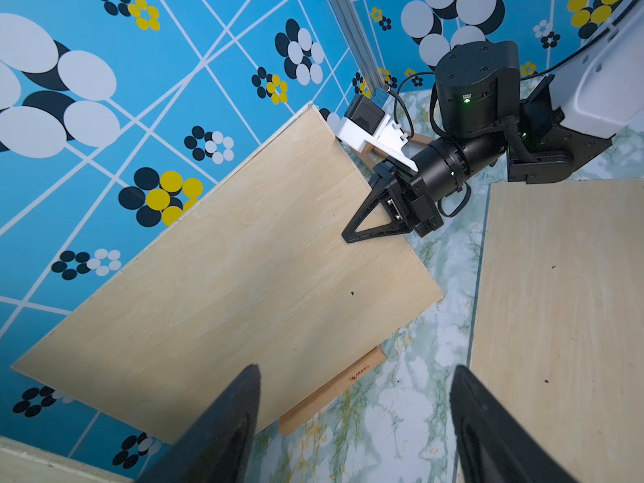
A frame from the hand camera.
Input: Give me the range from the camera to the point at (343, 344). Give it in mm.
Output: I'd estimate 406 millimeters.
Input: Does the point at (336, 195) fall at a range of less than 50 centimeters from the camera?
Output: Yes.
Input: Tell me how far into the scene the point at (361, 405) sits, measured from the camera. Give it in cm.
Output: It's roughly 42.9 centimeters from the lens.
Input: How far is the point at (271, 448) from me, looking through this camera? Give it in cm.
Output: About 48.2 centimeters from the camera.
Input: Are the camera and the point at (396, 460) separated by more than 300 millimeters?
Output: Yes.
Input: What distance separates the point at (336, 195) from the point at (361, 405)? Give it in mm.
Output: Around 317 millimeters, point to point.
